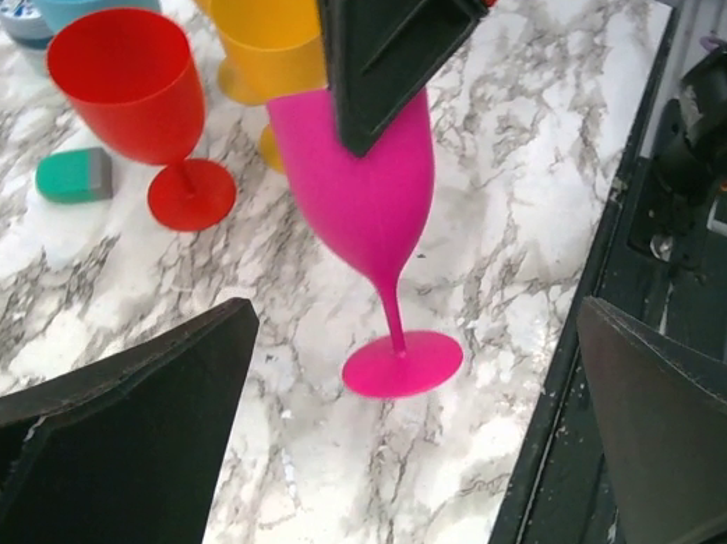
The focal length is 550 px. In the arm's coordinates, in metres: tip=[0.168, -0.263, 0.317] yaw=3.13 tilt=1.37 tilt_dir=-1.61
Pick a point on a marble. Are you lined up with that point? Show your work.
Marble: at (345, 480)
Spot straight below the gripper: (382, 455)
Gap right in the image ≈ -0.027 m
Gap up in the image ≈ -0.018 m
Image right, in the arm's axes = (cos(yaw), sin(yaw)) = (cos(3.13), sin(3.13)) = (-1.000, 0.012)
Image up, in the arm's axes = (-sin(yaw), cos(yaw)) = (-0.012, -1.000)
Move = gap right × image right + gap up × image up = -0.027 × (-1.000, 0.012) + (-0.018) × (-0.012, -1.000) = (0.027, 0.018) m
Goal = tip + move = (0.168, -0.263) + (0.027, 0.018) = (0.195, -0.245) m
Distance to move = √(0.027² + 0.018²) = 0.032 m
Lined up (within 0.02 m)? 0.032 ≥ 0.02, so no
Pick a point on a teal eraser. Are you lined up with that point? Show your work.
Teal eraser: at (76, 176)
Spot straight below the gripper: (382, 455)
Gap right in the image ≈ -0.270 m
Gap up in the image ≈ 0.211 m
Image right, in the arm's axes = (cos(yaw), sin(yaw)) = (cos(3.13), sin(3.13)) = (-1.000, 0.012)
Image up, in the arm's axes = (-sin(yaw), cos(yaw)) = (-0.012, -1.000)
Move = gap right × image right + gap up × image up = -0.270 × (-1.000, 0.012) + 0.211 × (-0.012, -1.000) = (0.267, -0.214) m
Goal = tip + move = (0.168, -0.263) + (0.267, -0.214) = (0.435, -0.477) m
Distance to move = √(0.267² + (-0.214)²) = 0.342 m
Lined up (within 0.02 m)? 0.342 ≥ 0.02, so no
